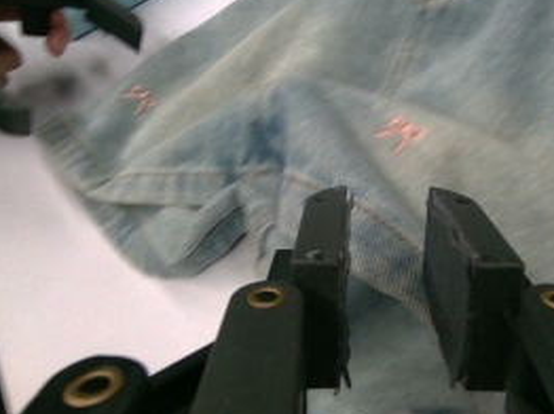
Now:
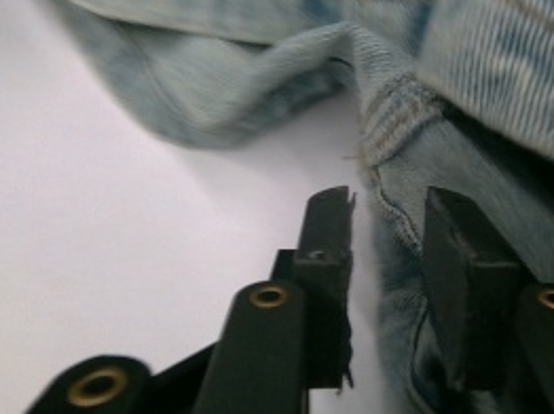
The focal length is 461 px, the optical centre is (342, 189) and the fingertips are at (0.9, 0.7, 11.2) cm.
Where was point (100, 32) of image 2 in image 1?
[109, 212]
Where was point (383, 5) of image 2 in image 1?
[270, 174]
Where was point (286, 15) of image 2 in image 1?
[218, 187]
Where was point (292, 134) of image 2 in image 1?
[234, 259]
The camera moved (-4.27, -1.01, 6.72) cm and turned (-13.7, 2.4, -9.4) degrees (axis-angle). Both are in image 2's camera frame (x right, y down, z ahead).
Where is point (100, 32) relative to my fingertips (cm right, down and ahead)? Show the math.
In image 1: (109, 212)
Lens distortion: small
With the camera's turn undone = (109, 212) rotated by (13.7, -2.4, 9.4) degrees = (86, 58)
Parallax in y = 58 - 32 = 26 px
Pixels from centre = 58 - 189 = -131 px
Depth = (focal length * move down - pixels from centre * move ahead) / parallax = (461 * (-1.01) - (-131) * 6.72) / 26 = (-465.61 - (-880.32)) / 26 = 414.71 / 26 = 16.0 cm
Right of the camera = (x - centre x) * depth / focal length = (100 - 342) * 16.0 / 461 = -8.4 cm
Down from the camera = (y - centre y) * depth / focal length = (32 - 189) * 16.0 / 461 = -5.4 cm
From the fingertips = (right, down, depth) - fingertips = (-8.4, -5.4, 16.0) - (0.9, 0.7, 11.2) = (-9.3, -6.1, 4.8) cm
Between the fingers? no
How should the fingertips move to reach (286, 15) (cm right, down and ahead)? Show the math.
In image 1: (218, 187)
Lens distortion: small
With the camera's turn undone = (218, 187) rotated by (13.7, -2.4, 9.4) degrees = (204, 51)
Parallax in x = 204 - 286 = -82 px
Pixels from centre = 204 - 342 = -138 px
Depth = (focal length * move right - pixels from centre * move ahead) / parallax = (461 * (-4.27) - (-138) * 6.72) / (-82) = (-1968.47 - (-927.36)) / (-82) = -1041.11 / (-82) = 12.7 cm
Right of the camera = (x - centre x) * depth / focal length = (286 - 342) * 12.7 / 461 = -1.5 cm
Down from the camera = (y - centre y) * depth / focal length = (15 - 189) * 12.7 / 461 = -4.8 cm
From the fingertips = (right, down, depth) - fingertips = (-1.5, -4.8, 12.7) - (0.9, 0.7, 11.2) = (-2.4, -5.5, 1.5) cm
Between the fingers? no
